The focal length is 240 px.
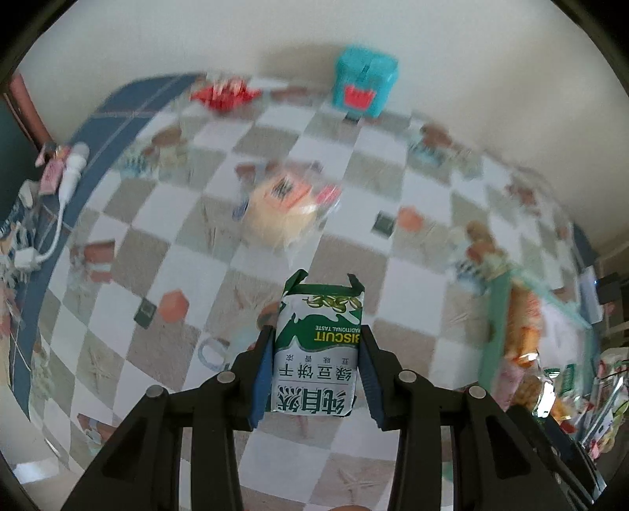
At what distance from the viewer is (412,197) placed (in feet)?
0.81

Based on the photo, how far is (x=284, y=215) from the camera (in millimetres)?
167

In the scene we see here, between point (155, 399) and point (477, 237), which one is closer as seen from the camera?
point (155, 399)

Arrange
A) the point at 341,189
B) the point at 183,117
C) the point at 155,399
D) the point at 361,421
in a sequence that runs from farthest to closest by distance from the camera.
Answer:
1. the point at 183,117
2. the point at 341,189
3. the point at 361,421
4. the point at 155,399

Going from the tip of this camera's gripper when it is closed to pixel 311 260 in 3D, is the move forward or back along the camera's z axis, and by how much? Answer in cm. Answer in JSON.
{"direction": "forward", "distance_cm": 8.0}

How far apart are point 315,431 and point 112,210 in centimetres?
31.7

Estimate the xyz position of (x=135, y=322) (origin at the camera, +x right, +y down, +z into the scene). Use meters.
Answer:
(-0.164, 0.049, 0.175)

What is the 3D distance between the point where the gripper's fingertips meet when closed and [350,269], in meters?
0.09

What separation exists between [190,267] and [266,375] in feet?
0.48

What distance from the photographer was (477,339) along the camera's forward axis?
20.0cm

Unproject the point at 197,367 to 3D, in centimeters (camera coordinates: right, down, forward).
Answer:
(-9.5, 8.0, 17.1)

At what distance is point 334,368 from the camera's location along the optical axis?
0.338 ft

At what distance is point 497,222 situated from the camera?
253 mm

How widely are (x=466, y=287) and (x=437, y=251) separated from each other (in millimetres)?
50

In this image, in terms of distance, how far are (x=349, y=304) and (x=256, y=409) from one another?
63 mm

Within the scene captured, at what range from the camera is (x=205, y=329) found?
18.2 cm

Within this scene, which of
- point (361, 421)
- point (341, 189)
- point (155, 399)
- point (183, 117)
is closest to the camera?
point (155, 399)

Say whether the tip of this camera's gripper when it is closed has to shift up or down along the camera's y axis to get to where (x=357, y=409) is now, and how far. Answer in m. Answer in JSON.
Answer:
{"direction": "down", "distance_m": 0.079}

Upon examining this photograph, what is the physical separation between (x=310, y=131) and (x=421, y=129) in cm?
17.3

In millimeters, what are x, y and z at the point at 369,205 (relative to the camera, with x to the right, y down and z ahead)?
(57, -66, 235)

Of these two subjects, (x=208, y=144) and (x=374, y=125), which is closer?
(x=208, y=144)

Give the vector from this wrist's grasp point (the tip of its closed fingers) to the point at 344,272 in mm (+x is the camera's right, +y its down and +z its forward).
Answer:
(27, -32, 79)

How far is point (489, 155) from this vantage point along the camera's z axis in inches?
11.70

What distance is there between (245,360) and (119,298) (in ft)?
0.61

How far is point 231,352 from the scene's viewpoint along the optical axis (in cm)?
17.8

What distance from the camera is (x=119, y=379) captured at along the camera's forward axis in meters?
0.15

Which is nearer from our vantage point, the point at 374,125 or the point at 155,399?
the point at 155,399
